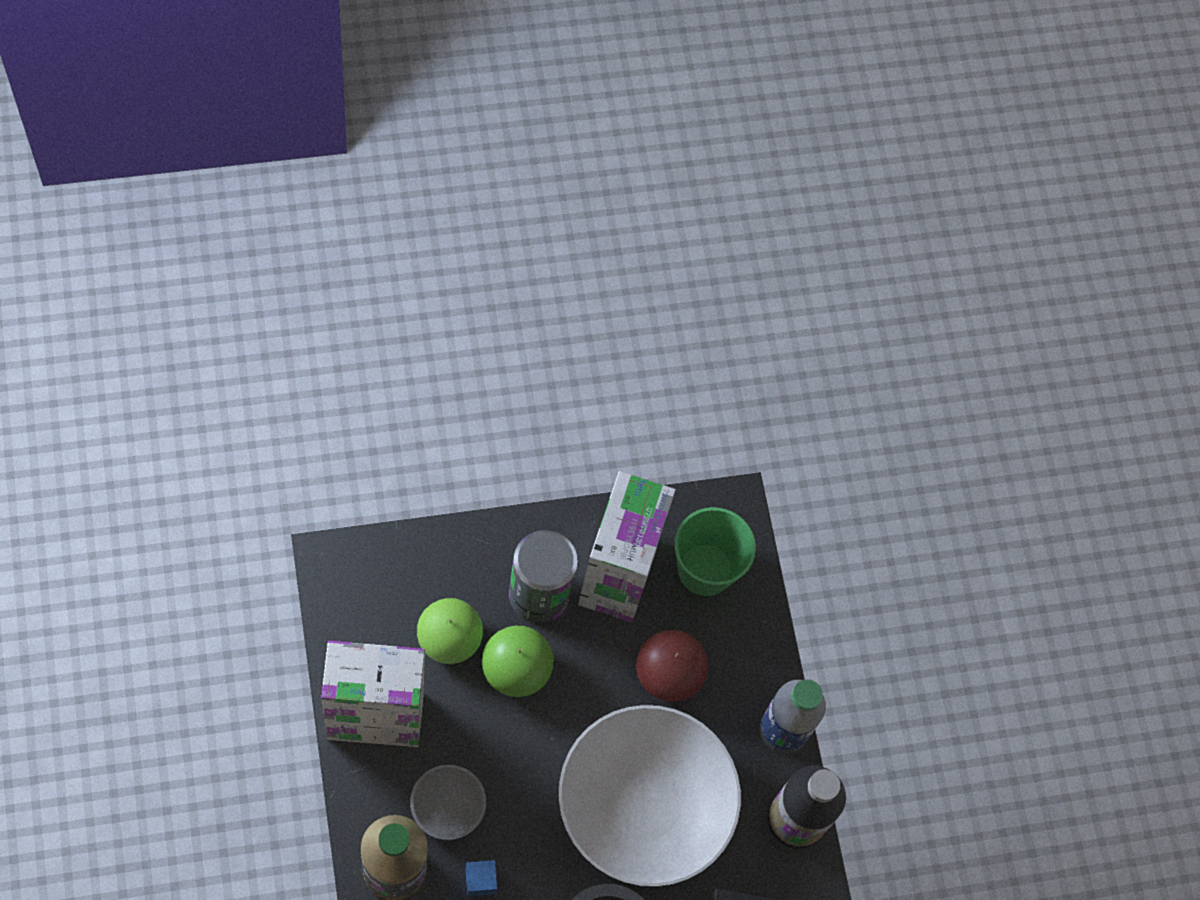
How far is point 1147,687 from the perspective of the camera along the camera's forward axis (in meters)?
3.099

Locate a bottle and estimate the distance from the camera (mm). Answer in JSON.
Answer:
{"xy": [793, 715], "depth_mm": 2173}

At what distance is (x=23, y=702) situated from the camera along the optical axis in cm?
295.2

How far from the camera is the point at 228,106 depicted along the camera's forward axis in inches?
122.89

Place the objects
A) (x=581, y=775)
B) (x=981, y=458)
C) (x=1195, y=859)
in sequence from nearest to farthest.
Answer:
(x=581, y=775), (x=1195, y=859), (x=981, y=458)

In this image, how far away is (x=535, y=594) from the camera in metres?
2.215

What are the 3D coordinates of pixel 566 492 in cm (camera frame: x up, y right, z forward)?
(-6.3, -4.9, 313.5)

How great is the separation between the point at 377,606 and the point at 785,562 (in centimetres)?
96.9

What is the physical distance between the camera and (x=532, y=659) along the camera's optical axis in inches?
87.53

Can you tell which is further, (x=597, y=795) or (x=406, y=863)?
(x=597, y=795)

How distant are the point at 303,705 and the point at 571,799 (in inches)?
33.88

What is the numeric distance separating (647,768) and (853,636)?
2.938 feet

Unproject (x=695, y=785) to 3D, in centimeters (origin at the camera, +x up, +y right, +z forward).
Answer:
(-35.4, 10.1, 224.9)

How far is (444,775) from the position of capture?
7.308ft

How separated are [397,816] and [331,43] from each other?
1315 millimetres

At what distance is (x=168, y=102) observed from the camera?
308.4cm

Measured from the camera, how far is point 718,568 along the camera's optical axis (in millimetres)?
2345

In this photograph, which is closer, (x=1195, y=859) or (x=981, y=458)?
(x=1195, y=859)
